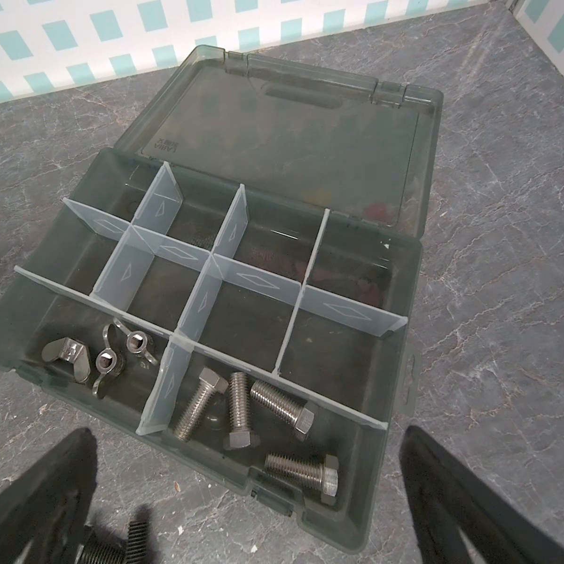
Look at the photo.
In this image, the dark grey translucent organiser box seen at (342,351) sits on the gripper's right.
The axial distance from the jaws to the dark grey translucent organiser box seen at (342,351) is 14 cm.
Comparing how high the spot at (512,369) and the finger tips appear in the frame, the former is higher.
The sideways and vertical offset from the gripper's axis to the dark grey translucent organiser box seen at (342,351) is 8 cm right and 8 cm down.
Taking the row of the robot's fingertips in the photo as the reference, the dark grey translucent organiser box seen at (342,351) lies above it.
